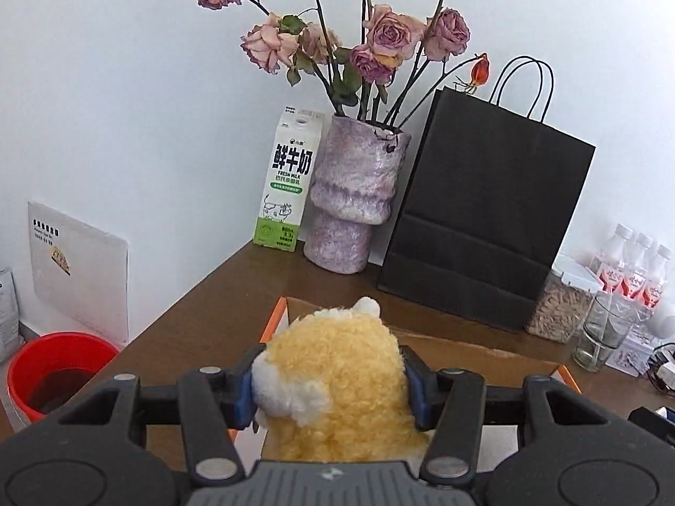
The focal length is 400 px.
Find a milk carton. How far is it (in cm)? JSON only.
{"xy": [299, 127], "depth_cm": 60.0}
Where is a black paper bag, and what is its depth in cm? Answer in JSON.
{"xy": [496, 180], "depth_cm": 54.9}
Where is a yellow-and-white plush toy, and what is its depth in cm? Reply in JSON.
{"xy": [329, 378], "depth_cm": 11.4}
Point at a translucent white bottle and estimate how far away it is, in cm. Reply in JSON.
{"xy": [649, 297], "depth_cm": 59.1}
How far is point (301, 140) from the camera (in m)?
0.605
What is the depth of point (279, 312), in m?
0.365
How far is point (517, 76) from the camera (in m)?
0.561
